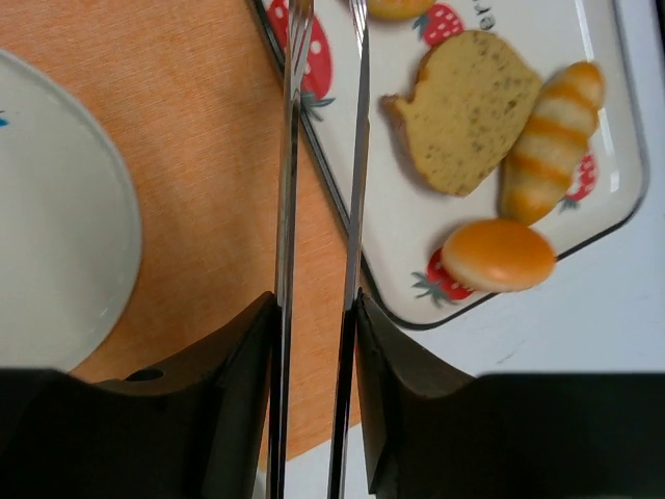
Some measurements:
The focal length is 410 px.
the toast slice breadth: 8.6 cm
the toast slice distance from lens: 28.1 cm
